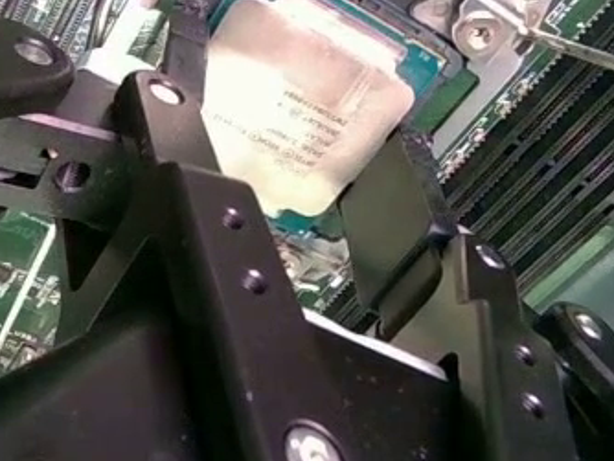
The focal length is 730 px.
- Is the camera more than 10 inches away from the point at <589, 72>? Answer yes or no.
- No
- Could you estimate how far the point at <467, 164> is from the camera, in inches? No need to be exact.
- About 7 inches
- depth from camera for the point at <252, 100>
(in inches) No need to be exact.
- About 6 inches
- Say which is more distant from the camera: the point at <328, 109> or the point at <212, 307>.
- The point at <328, 109>
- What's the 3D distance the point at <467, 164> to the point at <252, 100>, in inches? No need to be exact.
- About 2 inches
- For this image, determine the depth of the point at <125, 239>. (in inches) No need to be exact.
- About 4 inches
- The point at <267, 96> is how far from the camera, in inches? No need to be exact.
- About 6 inches
